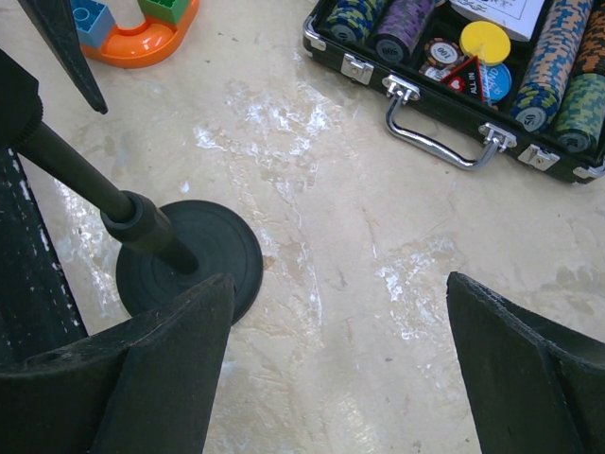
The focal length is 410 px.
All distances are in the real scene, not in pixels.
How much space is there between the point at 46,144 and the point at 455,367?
0.309 m

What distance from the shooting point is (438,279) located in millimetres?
340

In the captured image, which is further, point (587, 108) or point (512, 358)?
point (587, 108)

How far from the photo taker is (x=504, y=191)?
36.6 cm

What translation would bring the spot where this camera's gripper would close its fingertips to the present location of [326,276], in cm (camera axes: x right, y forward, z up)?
(0.7, 19.0, -1.3)

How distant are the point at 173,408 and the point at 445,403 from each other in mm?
276

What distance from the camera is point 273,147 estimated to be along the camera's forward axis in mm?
369

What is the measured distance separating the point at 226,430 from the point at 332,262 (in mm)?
149

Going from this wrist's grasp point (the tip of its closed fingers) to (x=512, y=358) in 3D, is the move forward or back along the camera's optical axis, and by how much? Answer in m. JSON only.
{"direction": "back", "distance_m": 0.059}

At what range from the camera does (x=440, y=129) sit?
0.381 metres

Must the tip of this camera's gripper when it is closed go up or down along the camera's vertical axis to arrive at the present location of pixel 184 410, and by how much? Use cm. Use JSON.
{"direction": "down", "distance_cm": 1.7}

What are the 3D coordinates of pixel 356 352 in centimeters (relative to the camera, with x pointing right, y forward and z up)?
(4.3, 32.1, -9.9)

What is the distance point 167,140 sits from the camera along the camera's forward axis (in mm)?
366

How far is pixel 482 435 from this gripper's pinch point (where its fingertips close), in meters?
0.062

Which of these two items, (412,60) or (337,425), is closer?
(337,425)

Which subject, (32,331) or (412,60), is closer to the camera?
(32,331)

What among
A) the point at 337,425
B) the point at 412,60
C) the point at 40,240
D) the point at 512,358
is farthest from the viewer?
the point at 412,60

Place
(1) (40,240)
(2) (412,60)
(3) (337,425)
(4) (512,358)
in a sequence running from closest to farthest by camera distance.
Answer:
(4) (512,358) < (3) (337,425) < (1) (40,240) < (2) (412,60)

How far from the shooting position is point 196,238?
1.073 ft

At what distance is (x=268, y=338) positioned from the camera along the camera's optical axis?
32.2 centimetres

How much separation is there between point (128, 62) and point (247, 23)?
0.381ft

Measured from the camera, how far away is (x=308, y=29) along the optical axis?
1.188 feet

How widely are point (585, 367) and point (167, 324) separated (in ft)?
0.276

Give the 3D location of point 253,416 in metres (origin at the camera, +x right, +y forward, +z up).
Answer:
(-0.036, 0.306, -0.141)

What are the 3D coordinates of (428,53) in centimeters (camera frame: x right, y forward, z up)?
(12.2, 38.5, 16.7)

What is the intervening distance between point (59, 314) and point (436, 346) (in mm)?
290

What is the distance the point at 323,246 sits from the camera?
345 mm
